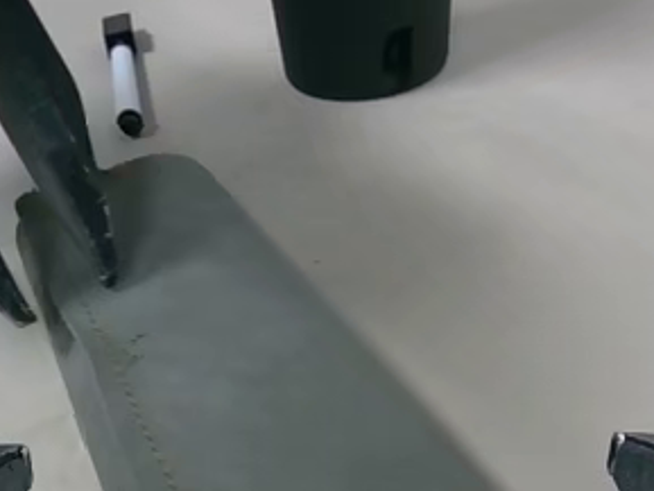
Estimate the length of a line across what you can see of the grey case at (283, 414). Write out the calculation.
True size ~ 5.2 cm
Edges: (101, 481), (392, 375)
Size in pixels = sqrt((392 - 101)**2 + (481 - 375)**2) = 310 px
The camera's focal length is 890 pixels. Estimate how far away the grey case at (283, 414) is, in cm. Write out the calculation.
Distance = focal length * true size / size in pixels = 890 * 5.2 / 310 = 14.9 cm
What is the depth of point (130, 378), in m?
0.16
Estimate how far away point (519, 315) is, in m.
0.20
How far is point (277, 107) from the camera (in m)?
0.29
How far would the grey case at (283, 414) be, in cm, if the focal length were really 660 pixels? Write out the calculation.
Distance = focal length * true size / size in pixels = 660 * 5.2 / 310 = 11.1 cm
